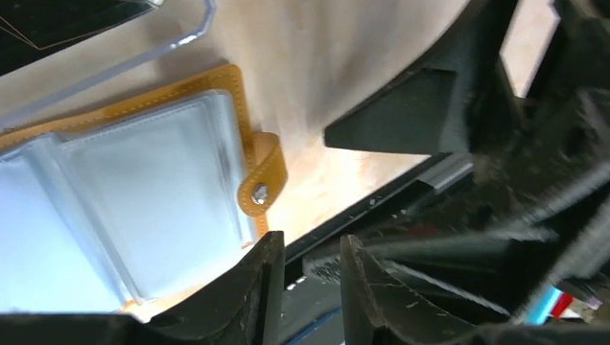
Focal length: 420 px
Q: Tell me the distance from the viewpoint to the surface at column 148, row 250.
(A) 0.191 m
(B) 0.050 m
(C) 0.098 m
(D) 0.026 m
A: A
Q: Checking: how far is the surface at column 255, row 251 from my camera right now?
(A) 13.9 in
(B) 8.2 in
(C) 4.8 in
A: C
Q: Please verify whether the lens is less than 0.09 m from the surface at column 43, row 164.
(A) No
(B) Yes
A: A
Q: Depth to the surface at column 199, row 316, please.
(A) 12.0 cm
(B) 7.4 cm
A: B
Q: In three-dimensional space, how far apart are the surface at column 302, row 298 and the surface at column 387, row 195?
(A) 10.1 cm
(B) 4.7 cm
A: A
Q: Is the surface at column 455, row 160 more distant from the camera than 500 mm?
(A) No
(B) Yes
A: A
